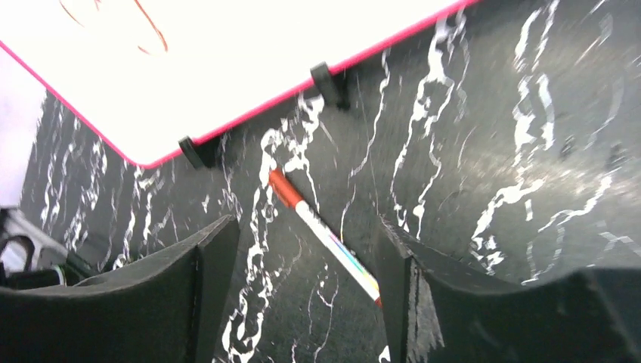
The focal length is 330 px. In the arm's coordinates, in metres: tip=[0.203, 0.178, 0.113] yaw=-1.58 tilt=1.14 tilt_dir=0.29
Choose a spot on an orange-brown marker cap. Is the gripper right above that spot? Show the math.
Orange-brown marker cap: pixel (281, 185)
Where the gripper would land: (384, 230)
Error right in the picture ≈ -0.087 m
Error up in the picture ≈ 0.040 m
Picture right, in the arm's axes = (cos(yaw), sin(yaw)) = (cos(-1.58), sin(-1.58)) = (-0.009, -1.000)
Picture up, in the arm's axes = (-sin(yaw), cos(yaw)) = (1.000, -0.009)
Move = error right × picture right + error up × picture up = -0.087 × (-0.009, -1.000) + 0.040 × (1.000, -0.009) = (0.041, 0.087) m
Target = tip + move = (0.203, 0.178) + (0.041, 0.087) = (0.244, 0.265) m
Length of the move = √(0.041² + 0.087²) = 0.096 m
Lined up (within 0.02 m)? 0.096 ≥ 0.02, so no
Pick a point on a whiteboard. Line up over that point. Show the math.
Whiteboard: pixel (163, 68)
Where the gripper would land: (384, 230)
Error right in the picture ≈ -0.151 m
Error up in the picture ≈ 0.132 m
Picture right, in the arm's axes = (cos(yaw), sin(yaw)) = (cos(-1.58), sin(-1.58)) = (-0.009, -1.000)
Picture up, in the arm's axes = (-sin(yaw), cos(yaw)) = (1.000, -0.009)
Move = error right × picture right + error up × picture up = -0.151 × (-0.009, -1.000) + 0.132 × (1.000, -0.009) = (0.133, 0.150) m
Target = tip + move = (0.203, 0.178) + (0.133, 0.150) = (0.336, 0.328) m
Length of the move = √(0.133² + 0.150²) = 0.200 m
Lined up before moving (within 0.02 m)? 0.200 ≥ 0.02, so no
